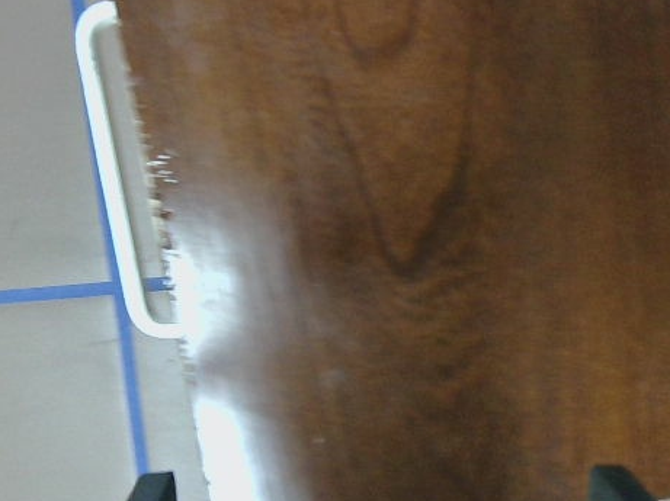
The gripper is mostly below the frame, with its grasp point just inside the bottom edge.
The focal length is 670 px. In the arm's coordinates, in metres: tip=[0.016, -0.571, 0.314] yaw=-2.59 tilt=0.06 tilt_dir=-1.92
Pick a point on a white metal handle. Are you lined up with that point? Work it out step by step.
White metal handle: at (99, 15)
Spot straight below the gripper: (344, 364)
Gap right in the image ≈ -0.147 m
Gap up in the image ≈ 0.192 m
Image right, in the arm's axes = (cos(yaw), sin(yaw)) = (cos(-2.59), sin(-2.59)) = (-0.852, -0.524)
Image up, in the arm's axes = (-sin(yaw), cos(yaw)) = (0.524, -0.852)
Move = gap right × image right + gap up × image up = -0.147 × (-0.852, -0.524) + 0.192 × (0.524, -0.852) = (0.226, -0.087) m
Target = tip + move = (0.016, -0.571) + (0.226, -0.087) = (0.242, -0.658) m
Length of the move = √(0.226² + (-0.087)²) = 0.242 m
Lined up (within 0.02 m)? 0.242 ≥ 0.02, so no
